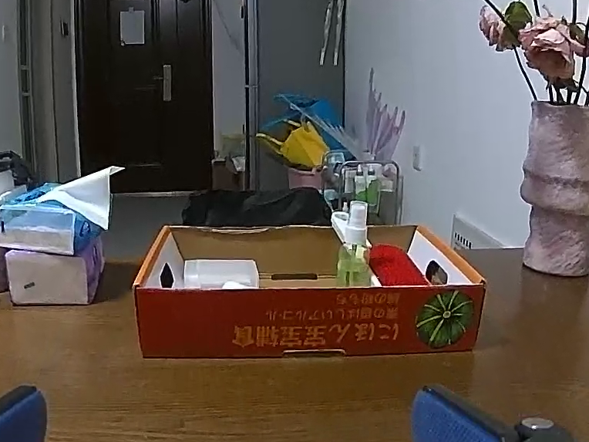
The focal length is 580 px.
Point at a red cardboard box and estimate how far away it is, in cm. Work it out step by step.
Location: (295, 310)
Endpoints: (134, 292), (485, 291)
Size in the image = √((485 − 134)² + (292 − 291)²) = 351 px
Actual size ≈ 32.3 cm
Distance from the camera = focal length × actual size ÷ size in the image = 580 × 32.3 ÷ 351 = 53.4 cm
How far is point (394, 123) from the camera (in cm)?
232.7
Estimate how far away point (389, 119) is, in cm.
238.7
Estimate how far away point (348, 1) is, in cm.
294.2
